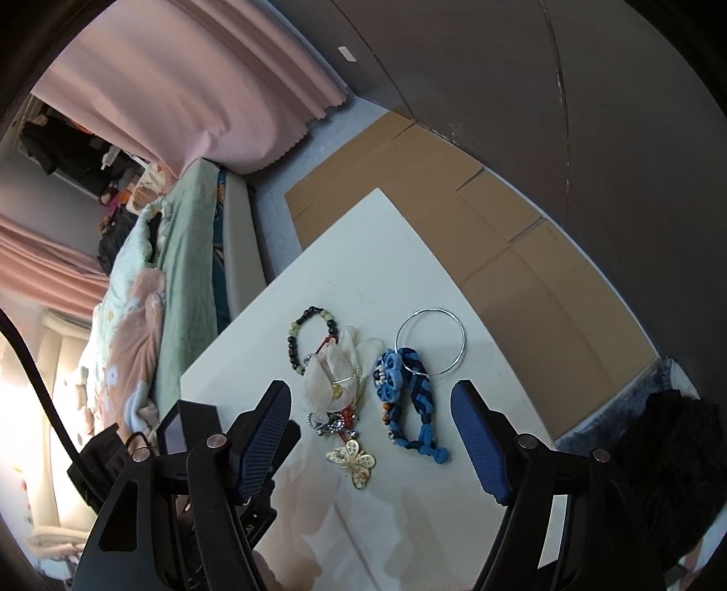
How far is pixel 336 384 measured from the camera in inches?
8.69

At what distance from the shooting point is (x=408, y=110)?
35.23 inches

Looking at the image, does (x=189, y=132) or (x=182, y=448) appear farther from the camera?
(x=189, y=132)

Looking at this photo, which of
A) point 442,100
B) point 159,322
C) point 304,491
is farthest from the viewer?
point 442,100

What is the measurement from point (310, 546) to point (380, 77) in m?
1.30

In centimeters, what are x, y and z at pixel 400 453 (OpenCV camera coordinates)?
(2.4, 10.3, 18.7)

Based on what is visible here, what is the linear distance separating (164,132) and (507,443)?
1.70m

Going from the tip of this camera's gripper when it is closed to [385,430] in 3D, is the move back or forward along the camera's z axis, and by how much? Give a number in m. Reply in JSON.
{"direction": "forward", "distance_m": 0.070}

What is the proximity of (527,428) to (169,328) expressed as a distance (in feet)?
2.17

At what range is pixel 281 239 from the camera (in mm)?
1144

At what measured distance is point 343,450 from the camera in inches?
8.28

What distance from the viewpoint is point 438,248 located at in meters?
0.73

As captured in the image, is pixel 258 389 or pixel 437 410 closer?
pixel 437 410

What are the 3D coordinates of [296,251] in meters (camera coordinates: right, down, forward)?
(-0.283, -0.245, 1.062)

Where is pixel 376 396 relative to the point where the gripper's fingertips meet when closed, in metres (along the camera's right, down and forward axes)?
(0.006, 0.028, 0.083)

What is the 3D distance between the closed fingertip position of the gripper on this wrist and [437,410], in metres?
0.08

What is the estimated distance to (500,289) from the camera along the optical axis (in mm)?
608

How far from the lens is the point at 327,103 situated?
4.064ft

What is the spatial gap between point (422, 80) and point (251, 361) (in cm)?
84.0

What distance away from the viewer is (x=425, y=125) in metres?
0.89

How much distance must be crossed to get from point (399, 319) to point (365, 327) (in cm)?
3.2

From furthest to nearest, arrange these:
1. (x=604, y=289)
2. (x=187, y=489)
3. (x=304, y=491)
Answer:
(x=604, y=289) → (x=304, y=491) → (x=187, y=489)

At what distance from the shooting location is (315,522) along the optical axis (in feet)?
0.66

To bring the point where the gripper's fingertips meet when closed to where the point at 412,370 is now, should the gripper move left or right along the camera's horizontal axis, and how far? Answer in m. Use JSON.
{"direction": "right", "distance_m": 0.030}

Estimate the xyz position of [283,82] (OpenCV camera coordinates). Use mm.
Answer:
(-432, -1182, 1027)

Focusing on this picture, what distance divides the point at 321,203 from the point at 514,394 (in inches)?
42.81

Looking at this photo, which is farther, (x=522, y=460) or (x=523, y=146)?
(x=523, y=146)
